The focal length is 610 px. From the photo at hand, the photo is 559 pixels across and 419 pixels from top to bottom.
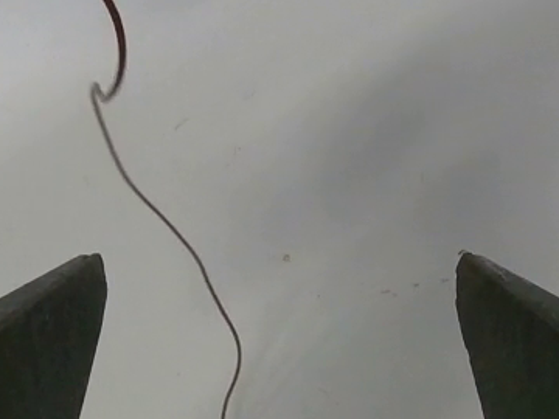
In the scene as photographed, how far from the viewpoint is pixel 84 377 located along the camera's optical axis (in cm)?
13.7

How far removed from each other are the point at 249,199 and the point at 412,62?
0.123m

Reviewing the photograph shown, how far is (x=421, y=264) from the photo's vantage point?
1.062ft

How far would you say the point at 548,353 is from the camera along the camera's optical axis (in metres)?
0.098

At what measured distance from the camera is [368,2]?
0.363 m

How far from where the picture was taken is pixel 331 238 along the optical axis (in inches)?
13.21

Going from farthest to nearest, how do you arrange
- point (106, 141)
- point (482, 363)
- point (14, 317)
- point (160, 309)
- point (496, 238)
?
point (106, 141)
point (160, 309)
point (496, 238)
point (482, 363)
point (14, 317)

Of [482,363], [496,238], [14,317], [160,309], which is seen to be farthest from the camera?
[160,309]

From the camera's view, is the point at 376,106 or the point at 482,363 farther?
the point at 376,106

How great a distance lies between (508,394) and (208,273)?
243 millimetres

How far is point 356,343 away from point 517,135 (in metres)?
0.143

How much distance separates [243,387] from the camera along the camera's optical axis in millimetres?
326

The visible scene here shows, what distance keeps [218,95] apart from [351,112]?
8.2cm

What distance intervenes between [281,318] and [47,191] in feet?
0.546

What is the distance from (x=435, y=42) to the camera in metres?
0.350

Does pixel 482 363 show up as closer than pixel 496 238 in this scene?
Yes

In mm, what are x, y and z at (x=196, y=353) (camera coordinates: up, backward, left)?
(-79, -335, 46)

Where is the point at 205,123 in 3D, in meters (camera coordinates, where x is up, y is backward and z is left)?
(0.052, -0.365, 0.044)

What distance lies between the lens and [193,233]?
351 mm

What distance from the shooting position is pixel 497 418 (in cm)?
12.3

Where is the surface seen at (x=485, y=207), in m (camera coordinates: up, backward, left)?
(0.001, -0.324, -0.110)

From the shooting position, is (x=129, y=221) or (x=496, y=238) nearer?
(x=496, y=238)

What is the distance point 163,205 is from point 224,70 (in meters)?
0.090
